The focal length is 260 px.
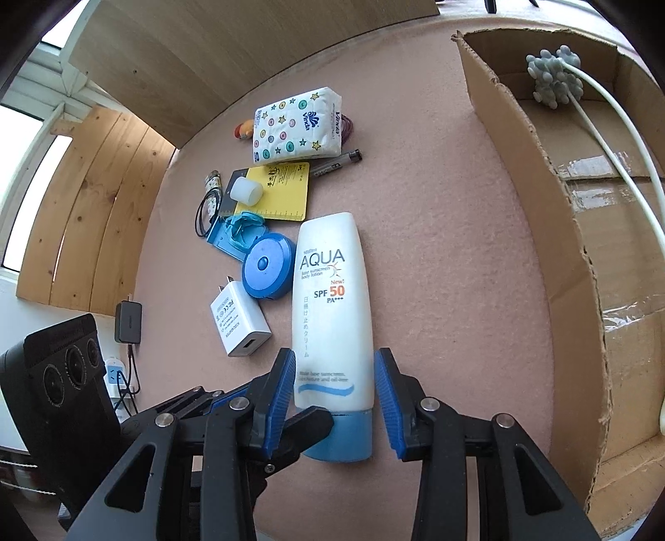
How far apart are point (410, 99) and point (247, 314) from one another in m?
0.213

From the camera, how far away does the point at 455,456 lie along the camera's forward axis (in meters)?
0.053

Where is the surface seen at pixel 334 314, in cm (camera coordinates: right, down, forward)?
(0.1, 1.3, 12.7)

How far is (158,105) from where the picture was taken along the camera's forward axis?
1.018ft

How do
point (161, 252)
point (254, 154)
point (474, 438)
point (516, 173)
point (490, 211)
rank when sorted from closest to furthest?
point (474, 438), point (516, 173), point (490, 211), point (254, 154), point (161, 252)

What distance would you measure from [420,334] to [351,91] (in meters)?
0.231

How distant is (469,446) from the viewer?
2.45 inches

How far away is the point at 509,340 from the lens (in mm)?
106

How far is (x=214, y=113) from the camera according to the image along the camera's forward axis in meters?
0.356

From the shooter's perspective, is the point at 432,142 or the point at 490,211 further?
the point at 432,142

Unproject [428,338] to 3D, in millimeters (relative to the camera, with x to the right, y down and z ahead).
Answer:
(51, 27, 129)

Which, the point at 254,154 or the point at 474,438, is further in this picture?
the point at 254,154

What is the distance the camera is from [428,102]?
15.4cm

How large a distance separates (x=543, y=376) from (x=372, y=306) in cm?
10.6

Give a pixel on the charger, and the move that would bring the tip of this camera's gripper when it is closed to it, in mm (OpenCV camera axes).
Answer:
(241, 329), offset (-64, -9, 37)

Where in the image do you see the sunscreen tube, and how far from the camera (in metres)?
[332,308], 0.128 metres

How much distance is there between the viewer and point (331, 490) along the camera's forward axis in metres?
0.133

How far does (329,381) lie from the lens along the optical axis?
11.9cm

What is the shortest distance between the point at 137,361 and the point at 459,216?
1.546ft
